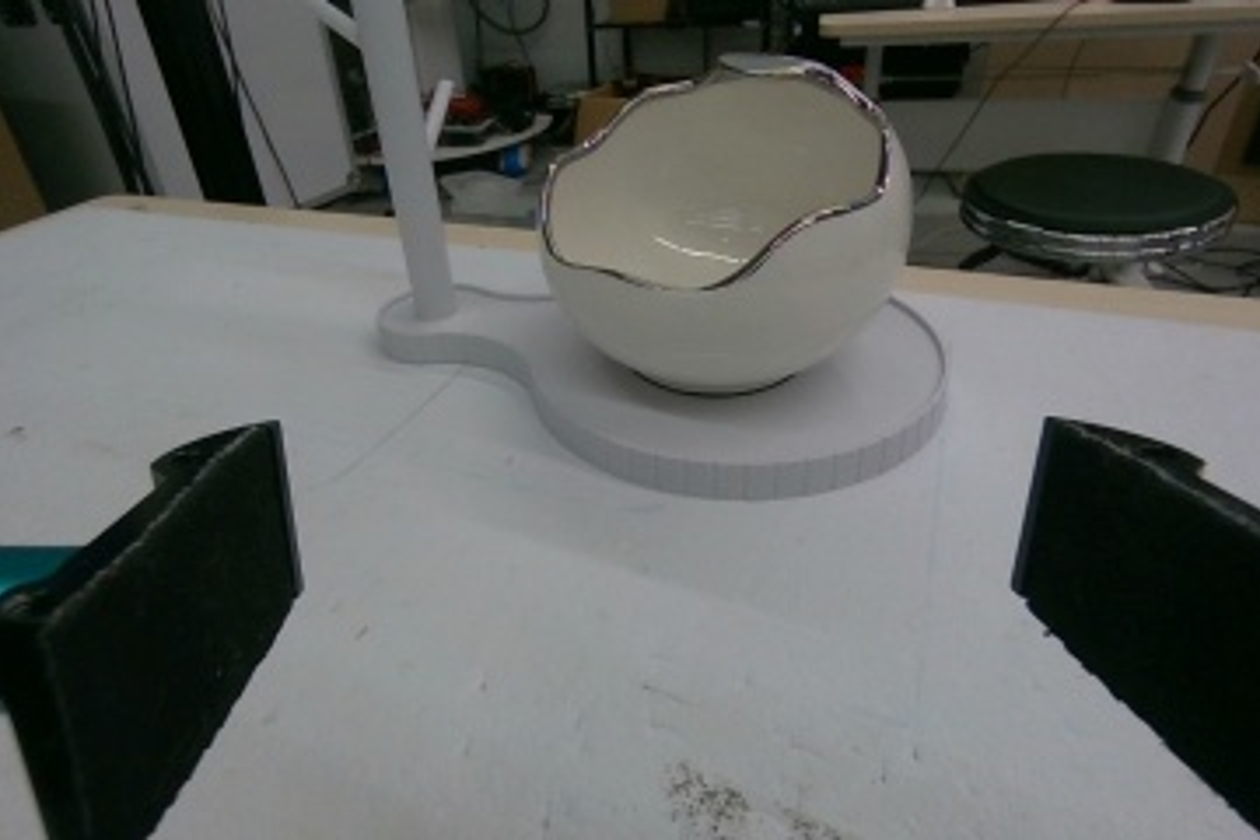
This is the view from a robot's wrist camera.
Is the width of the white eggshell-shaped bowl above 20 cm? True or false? false
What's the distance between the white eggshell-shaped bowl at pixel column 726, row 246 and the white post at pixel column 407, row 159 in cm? 13.9
